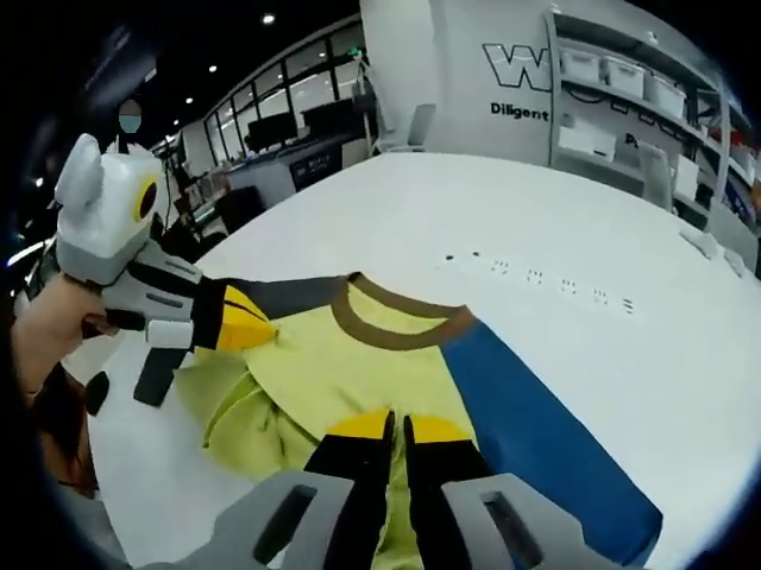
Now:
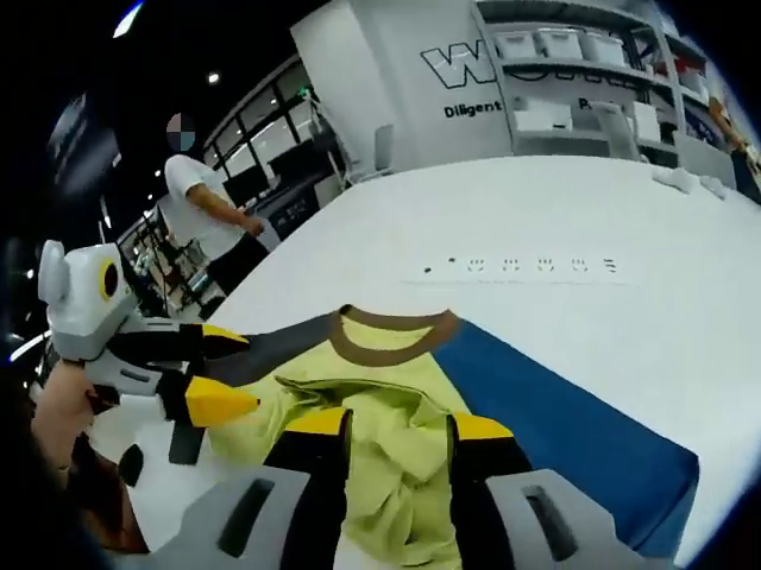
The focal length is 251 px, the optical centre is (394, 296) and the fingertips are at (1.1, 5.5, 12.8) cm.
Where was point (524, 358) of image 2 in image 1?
[532, 376]
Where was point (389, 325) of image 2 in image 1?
[399, 306]
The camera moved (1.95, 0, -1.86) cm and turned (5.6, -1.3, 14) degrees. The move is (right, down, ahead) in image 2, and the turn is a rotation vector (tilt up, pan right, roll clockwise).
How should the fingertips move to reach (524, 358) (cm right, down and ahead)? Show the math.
Same point in image 1: (532, 376)
Lens distortion: too large to triangulate
Depth ≈ 17.8 cm
Right of the camera ≈ 10.5 cm
Down from the camera ≈ 4.9 cm
From the fingertips = (right, down, depth) - fingertips = (10.5, 4.9, 17.8) - (1.1, 5.5, 12.8) = (9.4, -0.6, 5.0) cm
Would the fingertips close on that exact spot? no
